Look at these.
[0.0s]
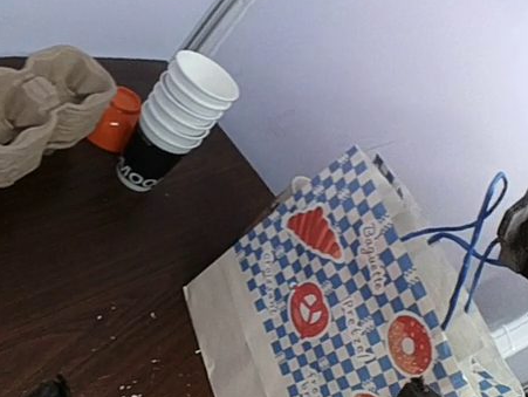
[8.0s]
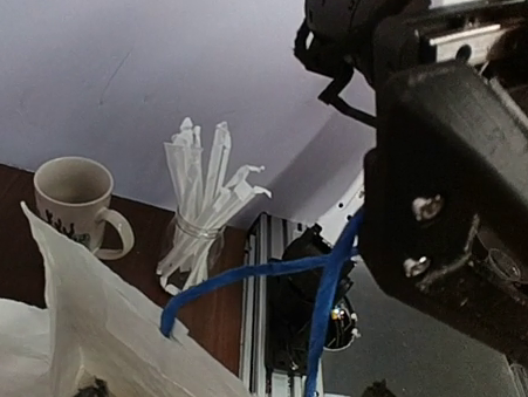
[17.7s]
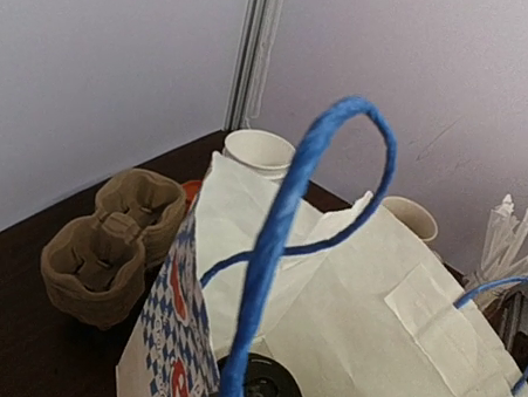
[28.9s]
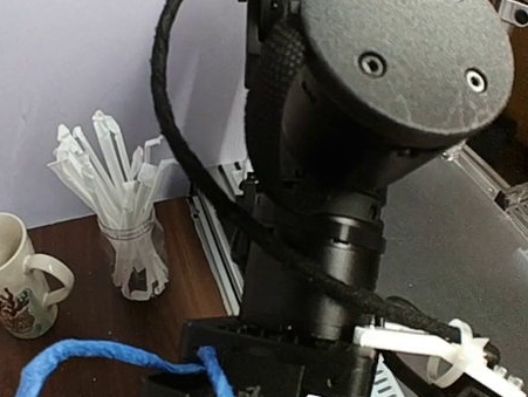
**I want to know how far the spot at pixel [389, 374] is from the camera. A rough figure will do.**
401 millimeters.

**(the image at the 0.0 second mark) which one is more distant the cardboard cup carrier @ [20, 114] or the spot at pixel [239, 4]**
The spot at pixel [239, 4].

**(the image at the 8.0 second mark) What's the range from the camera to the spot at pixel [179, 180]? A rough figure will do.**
413 millimeters.

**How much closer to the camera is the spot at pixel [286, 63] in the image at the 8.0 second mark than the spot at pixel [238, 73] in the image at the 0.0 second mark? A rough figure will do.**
254 millimeters.

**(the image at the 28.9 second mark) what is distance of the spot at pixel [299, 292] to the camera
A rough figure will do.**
139 millimeters.

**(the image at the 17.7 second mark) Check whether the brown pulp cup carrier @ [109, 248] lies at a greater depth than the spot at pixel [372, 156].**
No.

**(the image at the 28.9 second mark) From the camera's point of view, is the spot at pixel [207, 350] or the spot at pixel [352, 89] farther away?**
The spot at pixel [207, 350].

